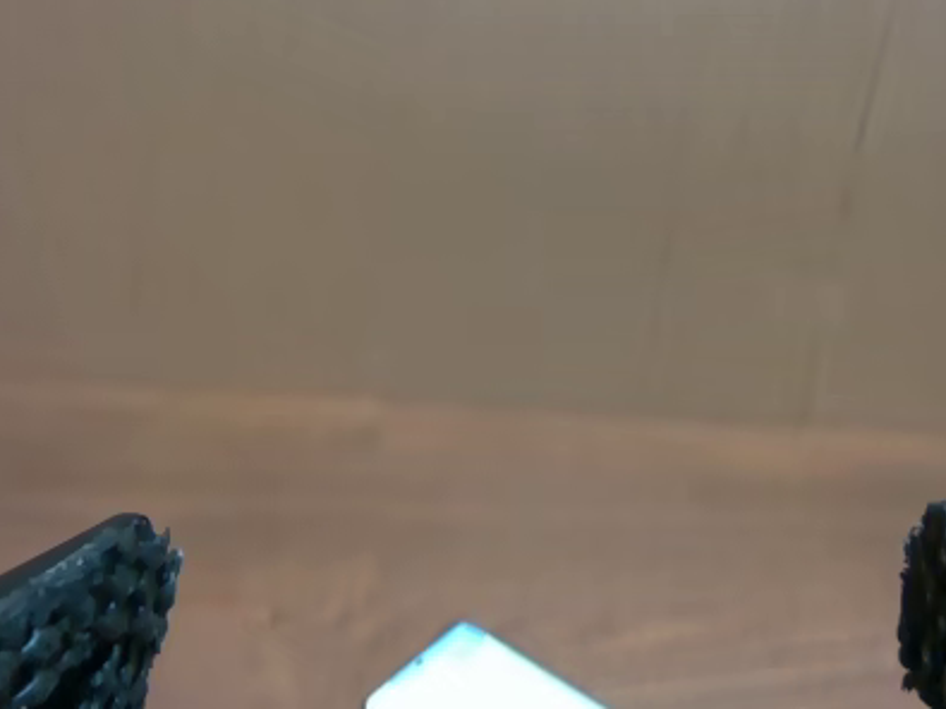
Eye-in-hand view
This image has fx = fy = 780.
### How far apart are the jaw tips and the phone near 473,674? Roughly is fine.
321 millimetres

